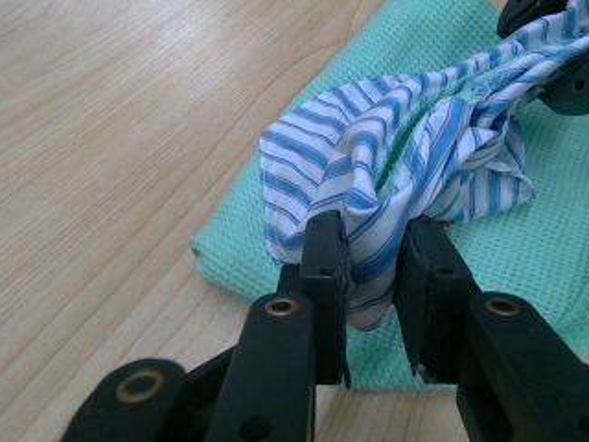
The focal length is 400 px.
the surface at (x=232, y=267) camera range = 5.0 in.
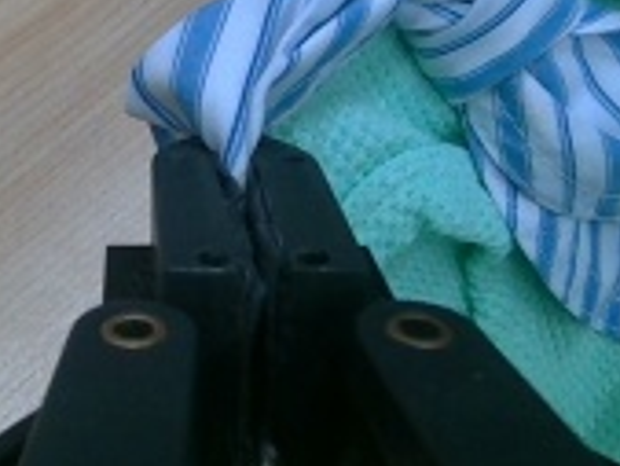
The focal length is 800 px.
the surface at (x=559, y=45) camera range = 4.5 in.
